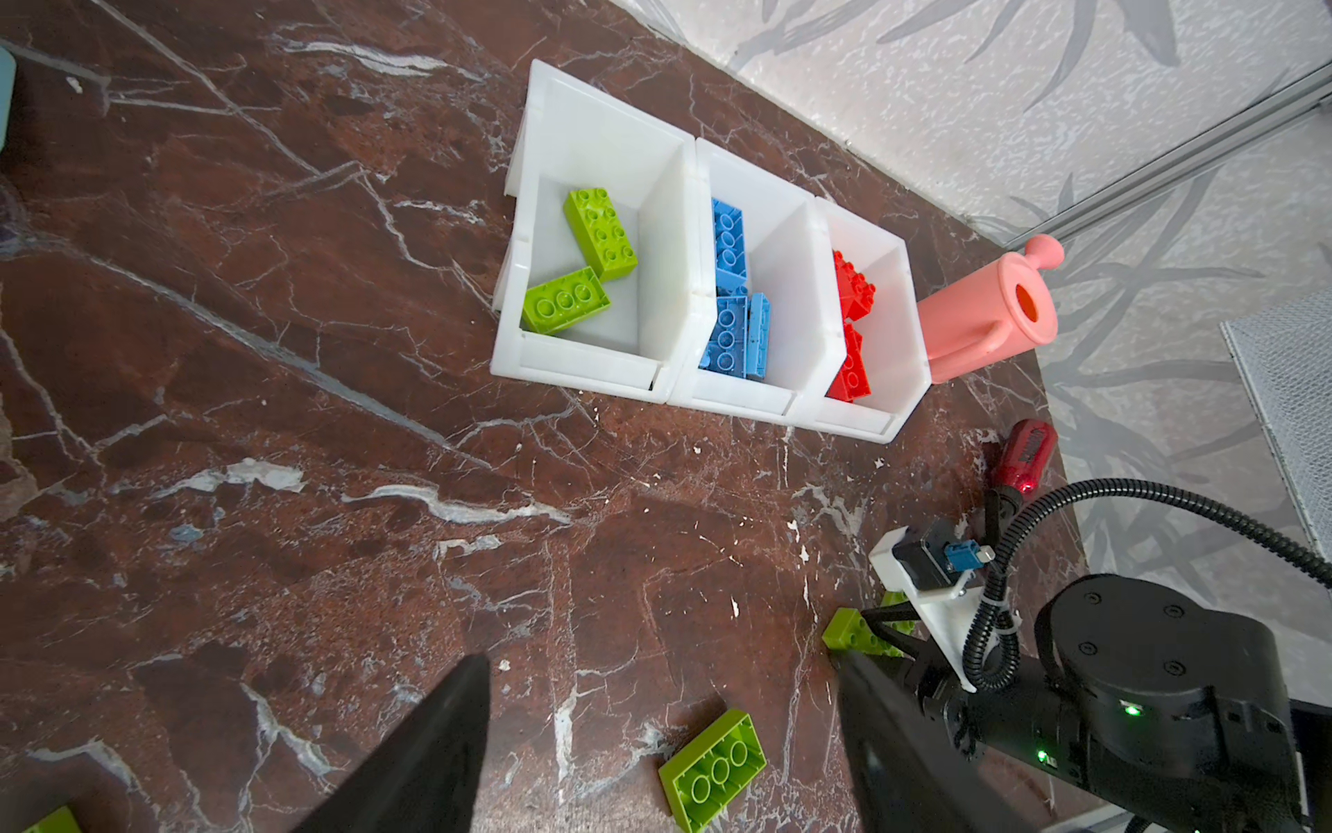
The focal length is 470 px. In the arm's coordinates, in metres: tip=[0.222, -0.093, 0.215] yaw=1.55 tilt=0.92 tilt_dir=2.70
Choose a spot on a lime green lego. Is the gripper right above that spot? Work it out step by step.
Lime green lego: at (714, 768)
Spot straight below the gripper: (485, 629)
Error right in the picture ≈ 0.146 m
Error up in the picture ≈ -0.080 m
Picture right, in the arm's axes = (cos(yaw), sin(yaw)) = (cos(1.55), sin(1.55)) = (0.021, 1.000)
Picture up, in the arm's axes = (-sin(yaw), cos(yaw)) = (-1.000, 0.021)
Move = error right · picture right + error up · picture up = 0.146 · (0.021, 1.000) + (-0.080) · (-1.000, 0.021) = (0.083, 0.144) m
Goal = tip + move = (0.222, -0.093) + (0.083, 0.144) = (0.305, 0.051) m
Distance to move = √(0.083² + 0.144²) = 0.166 m
Lined up (within 0.02 m)? 0.166 ≥ 0.02, so no
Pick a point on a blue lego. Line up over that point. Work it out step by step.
Blue lego: at (760, 310)
Spot straight below the gripper: (485, 629)
Error right in the picture ≈ 0.184 m
Error up in the picture ≈ 0.222 m
Picture right, in the arm's axes = (cos(yaw), sin(yaw)) = (cos(1.55), sin(1.55)) = (0.021, 1.000)
Picture up, in the arm's axes = (-sin(yaw), cos(yaw)) = (-1.000, 0.021)
Move = error right · picture right + error up · picture up = 0.184 · (0.021, 1.000) + 0.222 · (-1.000, 0.021) = (-0.218, 0.189) m
Goal = tip + move = (0.222, -0.093) + (-0.218, 0.189) = (0.004, 0.096) m
Distance to move = √((-0.218)² + 0.189²) = 0.289 m
Lined up already (within 0.02 m)? 0.289 ≥ 0.02, so no
